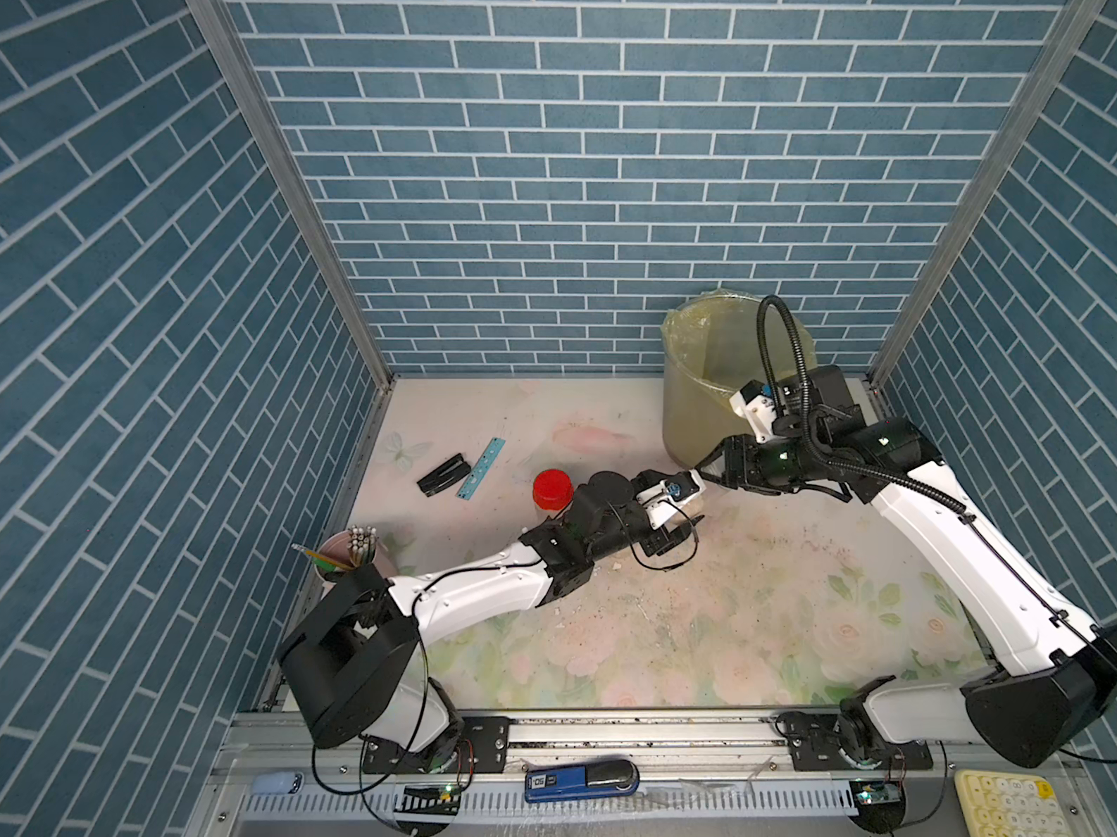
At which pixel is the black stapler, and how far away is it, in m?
(452, 470), 1.034 m
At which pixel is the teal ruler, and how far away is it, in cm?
(484, 464), 107.4 cm
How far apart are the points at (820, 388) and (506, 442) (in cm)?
72.0
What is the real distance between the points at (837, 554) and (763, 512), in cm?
14.9
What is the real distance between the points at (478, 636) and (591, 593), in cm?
20.0
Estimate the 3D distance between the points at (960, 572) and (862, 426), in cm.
17.1
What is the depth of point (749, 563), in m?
0.94
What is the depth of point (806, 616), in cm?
88.2
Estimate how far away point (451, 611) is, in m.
0.49
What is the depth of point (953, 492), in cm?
47.9
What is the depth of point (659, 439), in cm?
111.5
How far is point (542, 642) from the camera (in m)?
0.85
